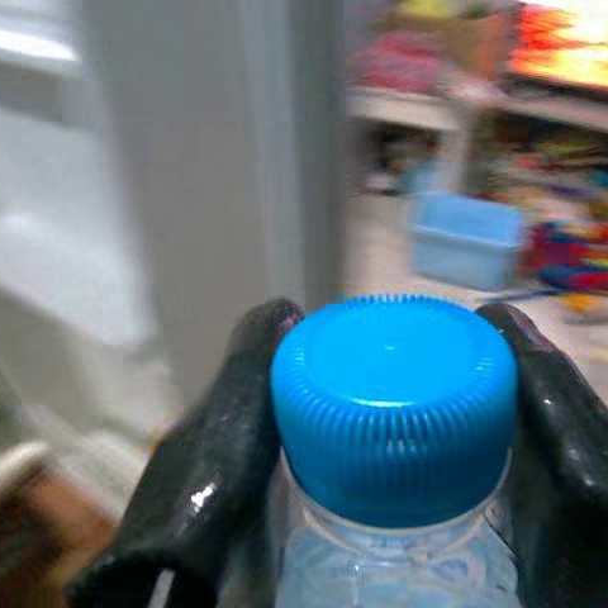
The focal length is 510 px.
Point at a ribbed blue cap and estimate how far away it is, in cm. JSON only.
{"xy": [394, 398], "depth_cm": 6.1}
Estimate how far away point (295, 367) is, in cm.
6.7
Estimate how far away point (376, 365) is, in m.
0.066
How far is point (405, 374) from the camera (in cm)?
6.5
